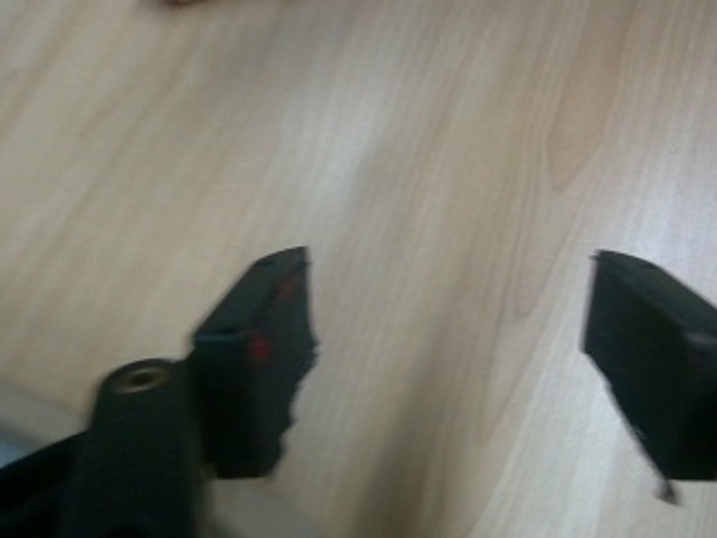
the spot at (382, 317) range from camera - 195 millimeters
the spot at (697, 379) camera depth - 65 millimeters
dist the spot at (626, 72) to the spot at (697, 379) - 192 millimeters
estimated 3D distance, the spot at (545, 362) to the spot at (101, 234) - 200 millimeters
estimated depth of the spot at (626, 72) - 208 millimeters
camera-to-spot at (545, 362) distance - 179 millimeters
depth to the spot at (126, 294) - 219 millimeters
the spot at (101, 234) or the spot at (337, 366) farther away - the spot at (101, 234)
